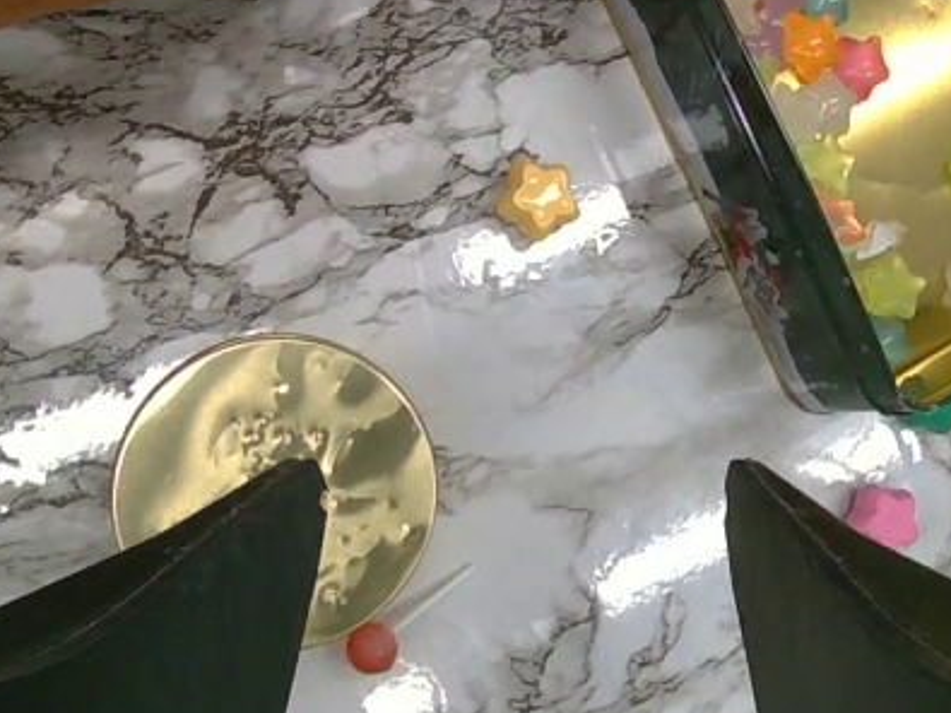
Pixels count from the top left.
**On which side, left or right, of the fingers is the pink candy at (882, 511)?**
right

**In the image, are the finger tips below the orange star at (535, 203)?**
yes

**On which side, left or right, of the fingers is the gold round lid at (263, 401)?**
left

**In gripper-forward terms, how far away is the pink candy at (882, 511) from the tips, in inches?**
~2.8 inches

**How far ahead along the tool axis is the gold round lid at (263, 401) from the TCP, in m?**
~0.069 metres

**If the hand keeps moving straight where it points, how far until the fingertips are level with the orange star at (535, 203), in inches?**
~4.8 inches

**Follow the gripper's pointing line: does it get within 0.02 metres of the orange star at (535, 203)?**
no

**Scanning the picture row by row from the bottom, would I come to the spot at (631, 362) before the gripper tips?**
no

